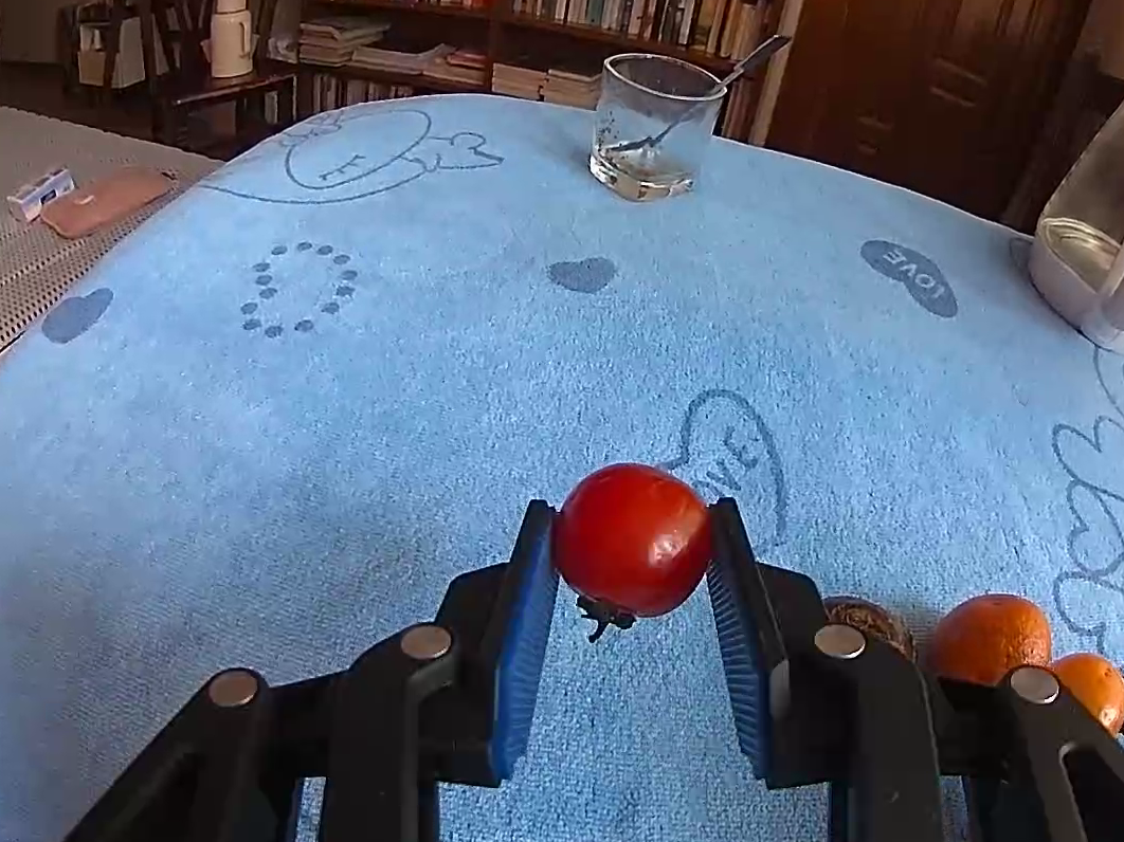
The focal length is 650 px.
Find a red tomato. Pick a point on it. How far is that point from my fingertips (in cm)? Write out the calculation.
Where the fingertips would meet: at (631, 521), depth ≈ 13.1 cm
Red tomato: at (629, 544), depth ≈ 10.4 cm
Ahead = object depth - fingertip depth = 10.4 - 13.1 = -2.7 cm
Right of the fingertips ≈ 0.0 cm
Down from the fingertips ≈ -0.3 cm
Total distance = sqrt(ahead^2 + right^2 + down^2) = sqrt((-2.7)^2 + 0.0^2 + (-0.3)^2) = 2.7 cm
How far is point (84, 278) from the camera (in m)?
0.216
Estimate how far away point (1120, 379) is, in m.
0.339
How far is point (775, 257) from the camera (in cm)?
36.1
